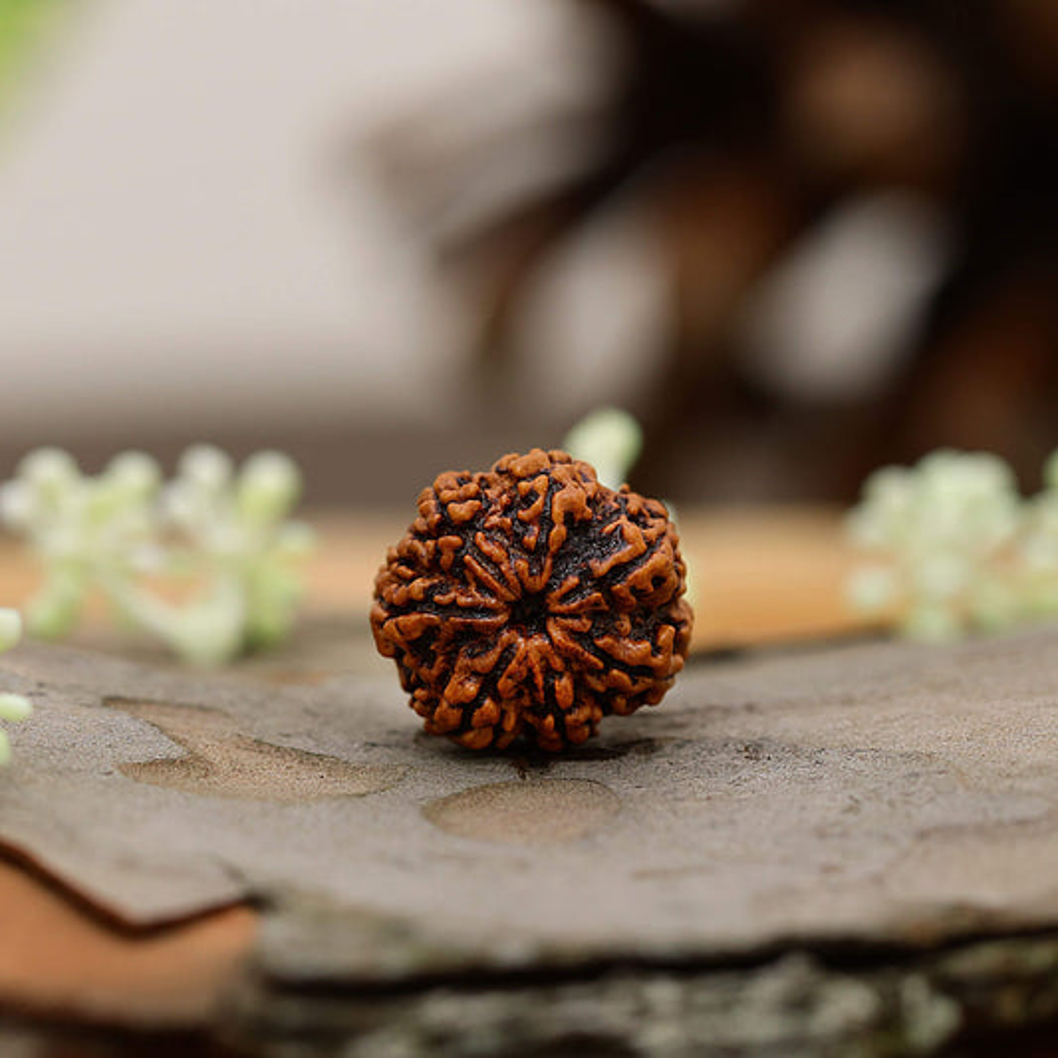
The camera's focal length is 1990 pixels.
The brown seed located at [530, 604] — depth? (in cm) 12.5cm
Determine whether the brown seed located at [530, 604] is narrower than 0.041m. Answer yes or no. yes
